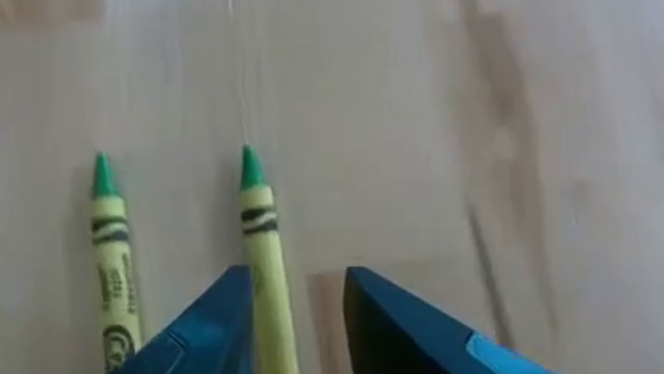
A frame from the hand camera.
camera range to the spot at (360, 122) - 14.2 cm
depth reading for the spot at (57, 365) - 11.6 cm
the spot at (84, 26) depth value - 14.0 cm
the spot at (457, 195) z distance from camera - 14.0 cm
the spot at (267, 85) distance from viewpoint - 14.2 cm
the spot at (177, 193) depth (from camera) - 13.1 cm
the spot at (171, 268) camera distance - 12.6 cm
